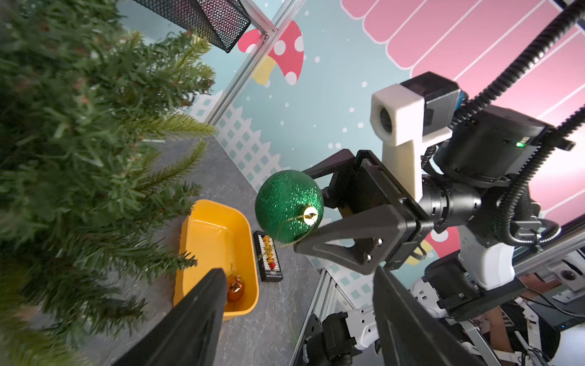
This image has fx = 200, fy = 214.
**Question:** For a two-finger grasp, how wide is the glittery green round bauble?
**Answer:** 5.2cm

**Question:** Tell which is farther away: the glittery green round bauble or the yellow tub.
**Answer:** The yellow tub

